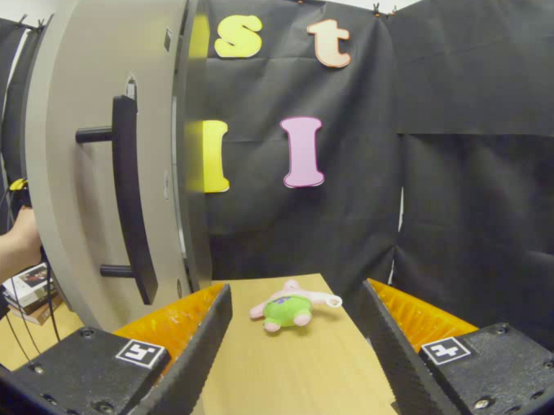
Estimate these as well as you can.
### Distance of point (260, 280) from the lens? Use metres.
About 0.890 m.

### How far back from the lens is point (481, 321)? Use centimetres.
Looks like 63.2 cm.

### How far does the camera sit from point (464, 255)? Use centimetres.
The depth is 74.4 cm.

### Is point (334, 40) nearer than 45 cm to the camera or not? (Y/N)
N

